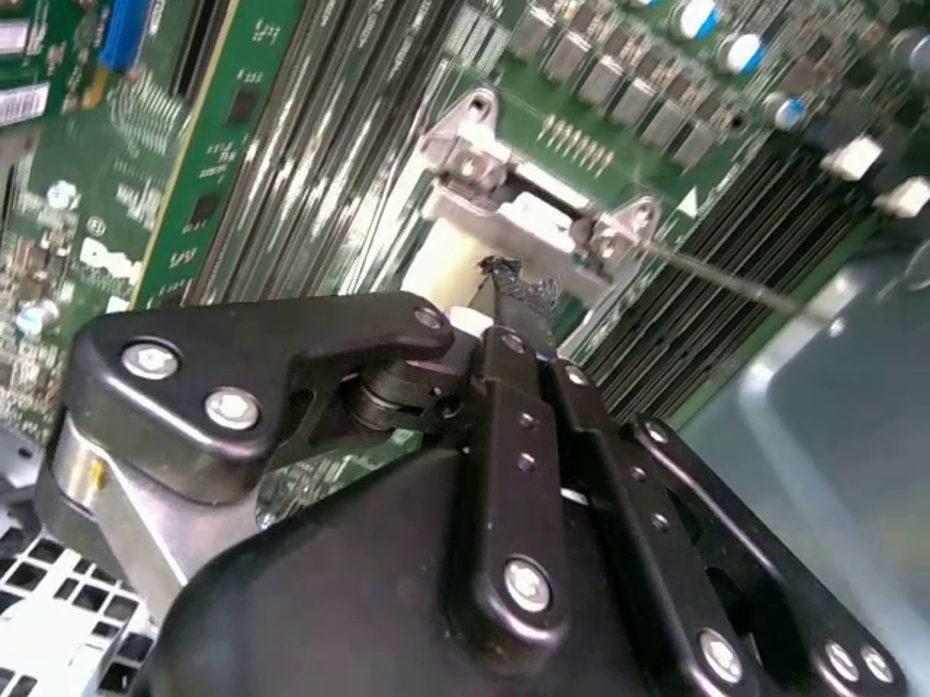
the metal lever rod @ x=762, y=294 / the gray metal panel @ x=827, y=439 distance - 4.7 cm.
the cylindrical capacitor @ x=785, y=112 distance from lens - 14.4 cm.
